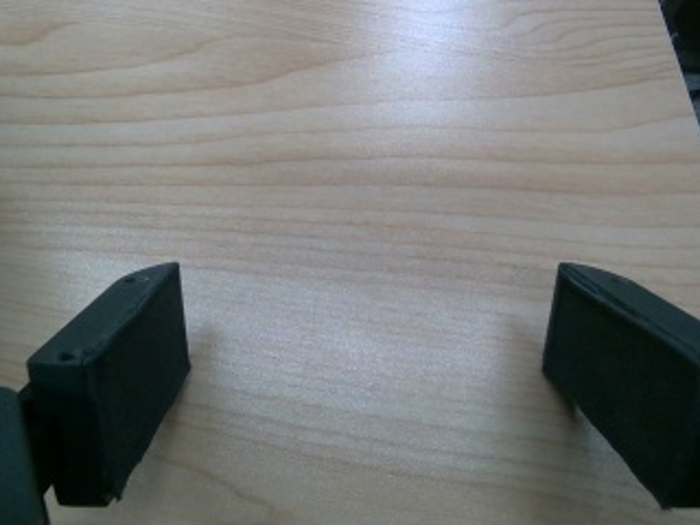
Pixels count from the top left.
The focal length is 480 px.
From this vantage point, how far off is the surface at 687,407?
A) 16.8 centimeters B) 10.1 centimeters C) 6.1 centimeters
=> C
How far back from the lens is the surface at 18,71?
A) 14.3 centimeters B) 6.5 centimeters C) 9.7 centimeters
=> A
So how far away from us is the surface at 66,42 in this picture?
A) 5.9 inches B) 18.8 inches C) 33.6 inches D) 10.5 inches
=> A
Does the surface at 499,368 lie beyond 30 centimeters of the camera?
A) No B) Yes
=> A
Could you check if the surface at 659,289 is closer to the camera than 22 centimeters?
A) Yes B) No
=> A
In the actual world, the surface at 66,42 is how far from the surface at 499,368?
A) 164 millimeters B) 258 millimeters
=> A
